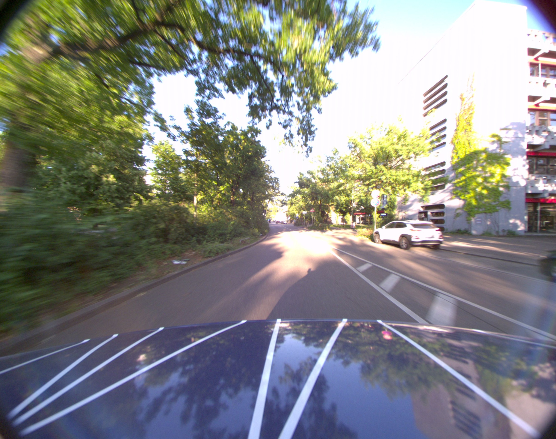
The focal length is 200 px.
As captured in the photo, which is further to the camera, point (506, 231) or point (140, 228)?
point (506, 231)

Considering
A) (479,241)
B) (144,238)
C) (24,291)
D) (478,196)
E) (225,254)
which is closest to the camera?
(24,291)

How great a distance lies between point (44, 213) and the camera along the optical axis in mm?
3717

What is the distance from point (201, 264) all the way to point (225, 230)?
425 centimetres

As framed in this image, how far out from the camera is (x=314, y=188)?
29276 millimetres

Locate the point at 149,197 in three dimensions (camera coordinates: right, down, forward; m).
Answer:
(-12.14, -2.27, 18.32)

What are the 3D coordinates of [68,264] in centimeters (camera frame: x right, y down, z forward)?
(-376, 76, 349)

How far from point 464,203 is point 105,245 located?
79.7ft

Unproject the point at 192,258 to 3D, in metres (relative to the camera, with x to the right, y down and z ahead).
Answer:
(-3.35, 1.44, 7.54)

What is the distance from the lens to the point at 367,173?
13.5m

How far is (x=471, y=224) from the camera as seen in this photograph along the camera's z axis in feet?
54.7

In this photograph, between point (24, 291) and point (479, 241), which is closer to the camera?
point (24, 291)

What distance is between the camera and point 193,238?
390 inches

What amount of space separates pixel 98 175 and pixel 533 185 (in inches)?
1395

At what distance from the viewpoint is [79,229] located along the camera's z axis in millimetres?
3987

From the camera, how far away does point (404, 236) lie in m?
10.3

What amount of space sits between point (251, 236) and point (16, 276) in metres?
12.5

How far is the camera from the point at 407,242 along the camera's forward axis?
10.0 metres

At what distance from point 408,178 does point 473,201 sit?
30.0ft

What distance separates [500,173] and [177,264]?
25.0 metres

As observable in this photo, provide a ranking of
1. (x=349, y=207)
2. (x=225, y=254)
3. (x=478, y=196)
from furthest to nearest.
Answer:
(x=349, y=207) > (x=478, y=196) > (x=225, y=254)

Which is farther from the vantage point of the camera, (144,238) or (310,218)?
(310,218)

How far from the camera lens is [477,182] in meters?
16.5
